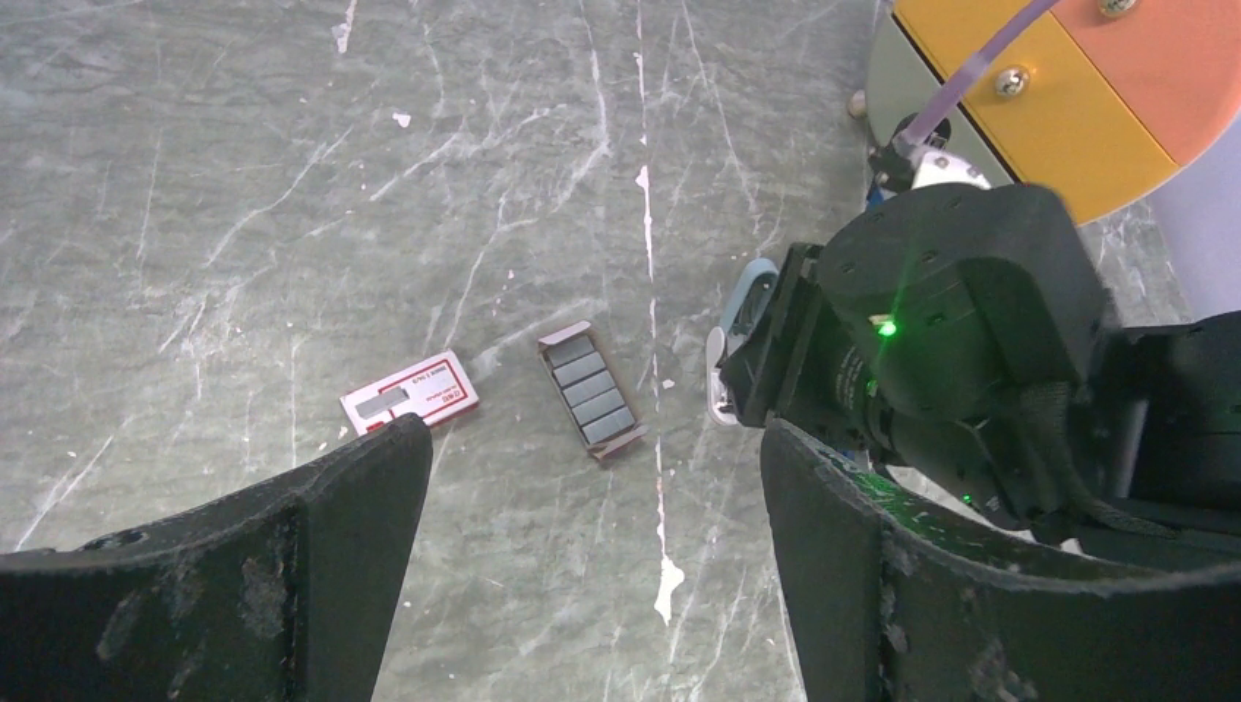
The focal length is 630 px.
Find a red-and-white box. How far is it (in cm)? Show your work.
Pixel: (428, 391)
Opposite edges: (352, 425), (465, 377)
Span in pixels = sqrt((465 - 352)^2 + (425 - 377)^2) = 123 px
Physical span: about 6.7 cm
Depth = focal length * physical span / span in pixels = 630 * 6.7 / 123 = 34.3 cm
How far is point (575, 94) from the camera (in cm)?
49.2
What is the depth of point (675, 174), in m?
0.497
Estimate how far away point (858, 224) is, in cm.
22.4
